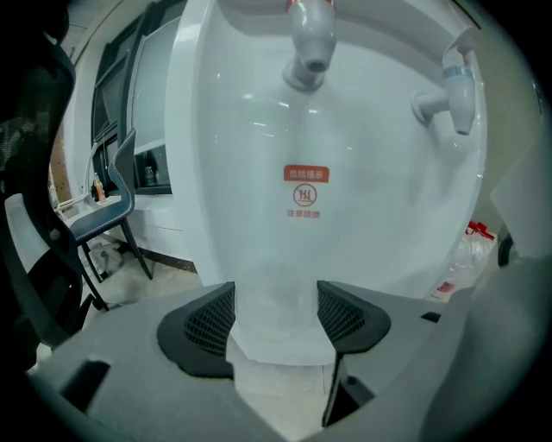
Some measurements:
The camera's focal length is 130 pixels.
Please estimate how far pixel (184, 261) lies from pixel (160, 187). Measure in inches. Tell me briefly.
Answer: Pixel (184, 261) and pixel (160, 187) are 27 in apart.
Need depth of pixel (163, 211) from the camera. Measure in inches. Tell me briefly.
Answer: From the lens, pixel (163, 211) is about 21 in away.
Say whether pixel (160, 187) sits closer to the lens than pixel (164, 268) does. (Y/N)
Answer: N.
distance pixel (163, 211) and pixel (164, 268)
Measure in inches. Tell me briefly.
Answer: The distance separating pixel (163, 211) and pixel (164, 268) is roughly 18 in.
From where this photo was taken, how far away is pixel (169, 238)? Measure in inches. Tell me briefly.
Answer: Pixel (169, 238) appears at a camera distance of 24 in.
Let me know the depth of pixel (184, 261). Measure in inches. Tell me briefly.
Answer: Pixel (184, 261) lies at roughly 26 in from the camera.
I want to know how far pixel (185, 259) is from the camera. Measure in inches. Tell me briefly.
Answer: Measured from the camera, pixel (185, 259) is 25 in away.
